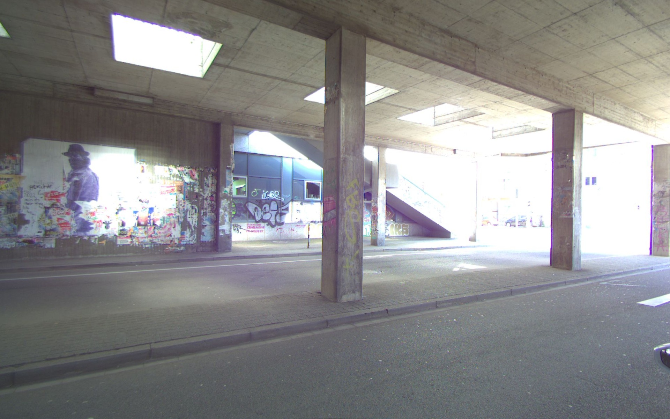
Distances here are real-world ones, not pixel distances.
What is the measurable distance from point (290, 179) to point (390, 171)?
5.10 metres

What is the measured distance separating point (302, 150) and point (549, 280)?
11.4 metres

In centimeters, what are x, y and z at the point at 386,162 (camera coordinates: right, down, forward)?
(242, -234, 1696)

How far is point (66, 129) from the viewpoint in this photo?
10083 mm

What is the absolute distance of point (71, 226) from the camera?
401 inches

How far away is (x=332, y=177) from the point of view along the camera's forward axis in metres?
5.28

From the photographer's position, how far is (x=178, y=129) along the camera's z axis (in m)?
11.6

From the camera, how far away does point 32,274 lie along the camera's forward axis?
770 centimetres

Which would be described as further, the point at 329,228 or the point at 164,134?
the point at 164,134

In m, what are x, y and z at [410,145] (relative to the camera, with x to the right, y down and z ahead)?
(3.63, -3.17, 17.00)

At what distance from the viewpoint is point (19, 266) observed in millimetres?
8629

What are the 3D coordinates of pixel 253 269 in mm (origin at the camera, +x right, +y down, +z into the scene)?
(-2153, 1390, 8747)

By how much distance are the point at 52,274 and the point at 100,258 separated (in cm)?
234

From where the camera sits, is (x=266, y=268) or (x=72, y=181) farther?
(x=72, y=181)

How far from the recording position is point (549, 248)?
929 centimetres

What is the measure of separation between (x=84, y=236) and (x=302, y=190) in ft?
32.0

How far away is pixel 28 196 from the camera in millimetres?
9689

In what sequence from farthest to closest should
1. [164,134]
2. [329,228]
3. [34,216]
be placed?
[164,134]
[34,216]
[329,228]

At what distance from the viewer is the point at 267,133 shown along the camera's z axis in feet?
55.4

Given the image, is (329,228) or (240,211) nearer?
(329,228)

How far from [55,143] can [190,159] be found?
363 centimetres

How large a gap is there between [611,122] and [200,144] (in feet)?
43.4

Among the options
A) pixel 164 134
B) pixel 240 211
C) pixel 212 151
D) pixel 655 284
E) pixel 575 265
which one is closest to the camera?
pixel 655 284
